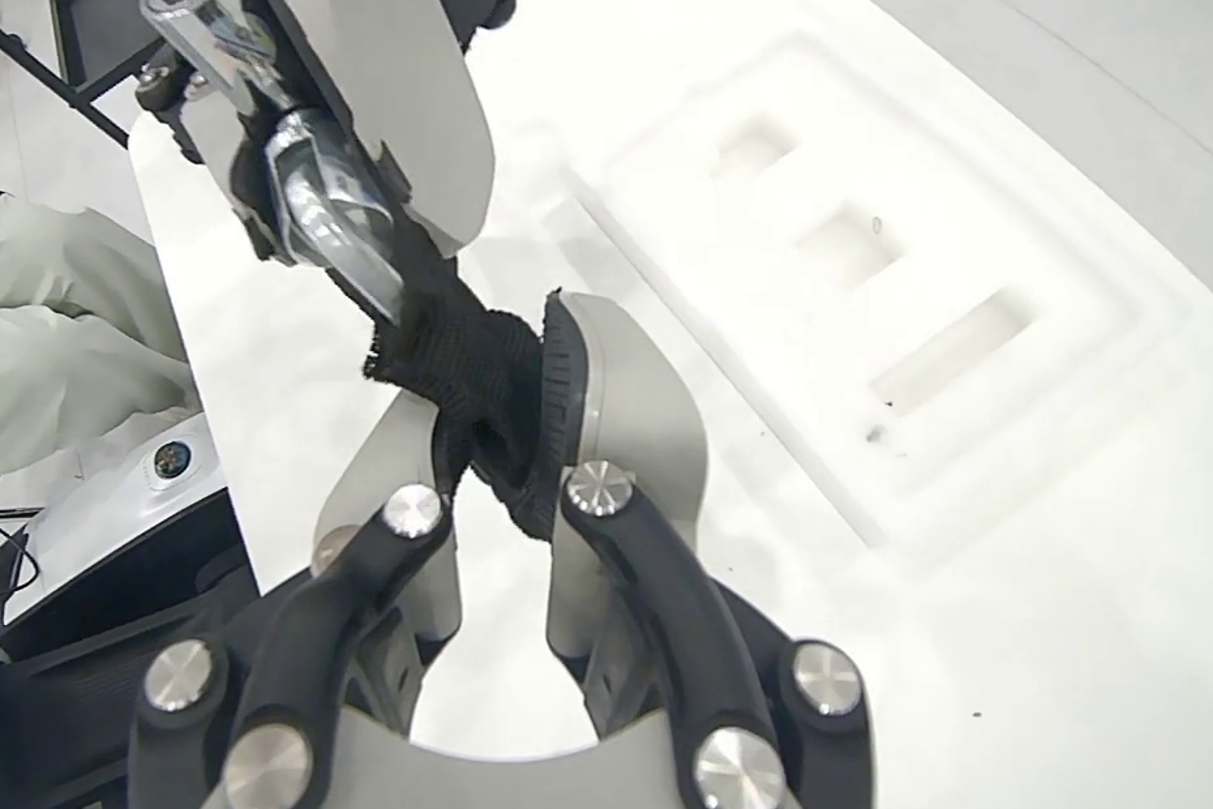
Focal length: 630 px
Q1. Actual length of the white foam tray, please.
[a] 61.5 cm [b] 121.1 cm [c] 31.2 cm
A1. [c] 31.2 cm

Q2. From this vantage point, how far off is the white foam tray?
[a] 71.1 cm [b] 33.4 cm
A2. [b] 33.4 cm

